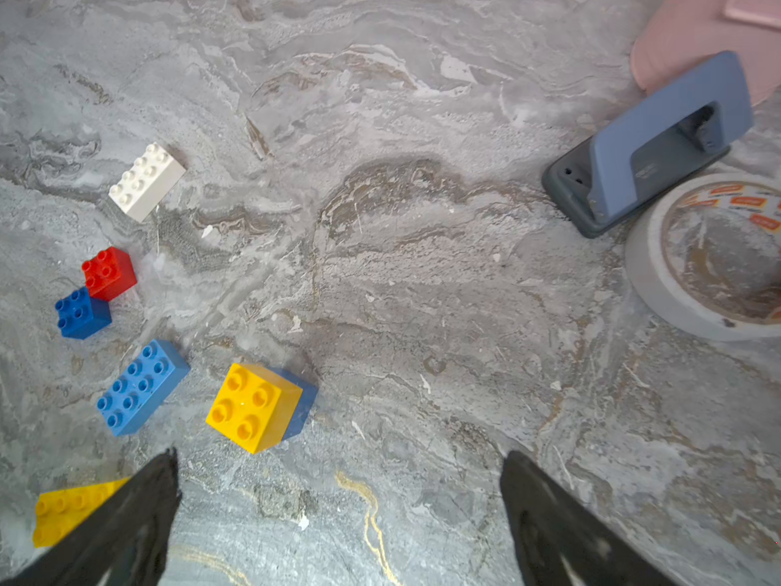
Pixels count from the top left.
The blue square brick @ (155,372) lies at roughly 25.4 centimeters from the camera.
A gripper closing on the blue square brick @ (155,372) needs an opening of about 3.6 centimeters.
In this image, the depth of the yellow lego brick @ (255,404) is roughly 17.1 centimeters.
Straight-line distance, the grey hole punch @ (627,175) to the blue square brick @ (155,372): 34.4 centimeters.
